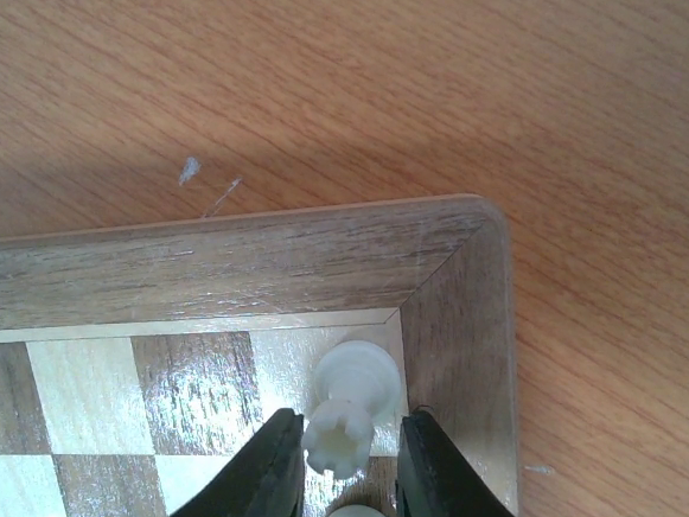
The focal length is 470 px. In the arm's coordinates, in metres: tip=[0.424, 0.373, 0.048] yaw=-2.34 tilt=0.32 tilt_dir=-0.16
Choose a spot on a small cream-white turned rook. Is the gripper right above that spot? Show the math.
Small cream-white turned rook: pixel (340, 435)
Going straight down, the gripper lands at: (360, 421)
Error right in the picture ≈ 0.001 m
Error up in the picture ≈ 0.012 m (as if seen from straight overhead; perspective puts the point's pixel below the landing spot)
Picture right, in the arm's axes = (cos(yaw), sin(yaw)) = (cos(-2.34), sin(-2.34)) = (-0.696, -0.718)
Picture up, in the arm's axes = (-sin(yaw), cos(yaw)) = (0.718, -0.696)
Move = error right * picture right + error up * picture up = 0.001 * (-0.696, -0.718) + 0.012 * (0.718, -0.696) = (0.008, -0.009) m
Target = tip + move = (0.424, 0.373) + (0.008, -0.009) = (0.432, 0.364) m
Length of the move = sqrt(0.008^2 + (-0.009)^2) = 0.012 m
Lined up (within 0.02 m)? 0.012 < 0.02, so yes
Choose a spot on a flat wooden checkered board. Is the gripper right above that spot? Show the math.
Flat wooden checkered board: pixel (208, 266)
Going straight down, the gripper lands at: (360, 421)
Error right in the picture ≈ -0.033 m
Error up in the picture ≈ 0.033 m
Picture right, in the arm's axes = (cos(yaw), sin(yaw)) = (cos(-2.34), sin(-2.34)) = (-0.696, -0.718)
Picture up, in the arm's axes = (-sin(yaw), cos(yaw)) = (0.718, -0.696)
Move = error right * picture right + error up * picture up = -0.033 * (-0.696, -0.718) + 0.033 * (0.718, -0.696) = (0.047, 0.001) m
Target = tip + move = (0.424, 0.373) + (0.047, 0.001) = (0.471, 0.374) m
Length of the move = sqrt(0.047^2 + 0.001^2) = 0.047 m
Lined up (within 0.02 m)? 0.047 >= 0.02, so no
